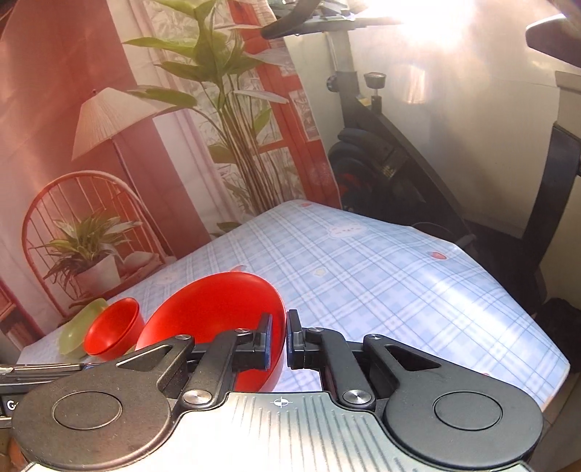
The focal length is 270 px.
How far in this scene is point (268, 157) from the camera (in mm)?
685

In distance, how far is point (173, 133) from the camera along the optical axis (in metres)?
0.582

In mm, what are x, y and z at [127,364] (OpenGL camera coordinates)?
(-46, -34, -68)

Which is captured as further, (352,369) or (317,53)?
(317,53)

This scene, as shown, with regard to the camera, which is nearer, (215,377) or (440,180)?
(215,377)

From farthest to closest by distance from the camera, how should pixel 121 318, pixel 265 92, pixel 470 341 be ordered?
pixel 265 92, pixel 121 318, pixel 470 341

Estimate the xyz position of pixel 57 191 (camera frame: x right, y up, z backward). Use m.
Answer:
(-0.568, 0.154, -0.509)

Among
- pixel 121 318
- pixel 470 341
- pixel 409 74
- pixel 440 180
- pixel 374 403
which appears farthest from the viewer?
pixel 409 74

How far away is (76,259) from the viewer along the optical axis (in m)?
0.594

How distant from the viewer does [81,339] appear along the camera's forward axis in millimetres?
441

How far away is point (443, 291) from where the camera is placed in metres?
0.259

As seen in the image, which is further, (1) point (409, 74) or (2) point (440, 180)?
(1) point (409, 74)

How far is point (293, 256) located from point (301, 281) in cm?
6.9

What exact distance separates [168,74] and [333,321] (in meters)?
0.643

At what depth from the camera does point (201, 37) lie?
1.634ft

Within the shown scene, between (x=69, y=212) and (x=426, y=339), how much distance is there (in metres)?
0.780

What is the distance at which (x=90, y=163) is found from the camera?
0.525 meters

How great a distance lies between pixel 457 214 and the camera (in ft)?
1.669

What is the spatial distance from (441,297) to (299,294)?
0.177m

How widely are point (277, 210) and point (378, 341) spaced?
54.7cm

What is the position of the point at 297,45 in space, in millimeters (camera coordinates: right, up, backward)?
(55, 601, -619)

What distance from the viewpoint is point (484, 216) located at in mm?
477

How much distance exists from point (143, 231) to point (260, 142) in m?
0.386
